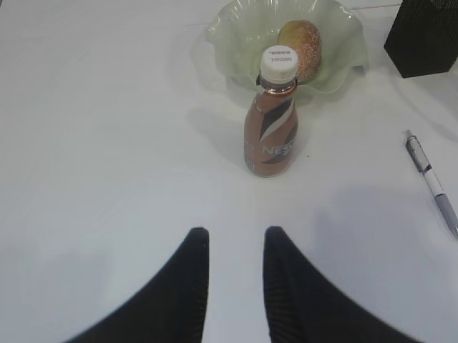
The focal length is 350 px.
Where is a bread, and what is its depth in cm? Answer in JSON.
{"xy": [300, 39], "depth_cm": 46.9}
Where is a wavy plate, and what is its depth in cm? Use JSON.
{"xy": [243, 29], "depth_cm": 54.2}
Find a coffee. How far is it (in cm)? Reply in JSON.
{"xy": [272, 128], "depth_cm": 35.1}
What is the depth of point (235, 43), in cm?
53.2
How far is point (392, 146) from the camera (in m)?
0.448
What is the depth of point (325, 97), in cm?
49.7
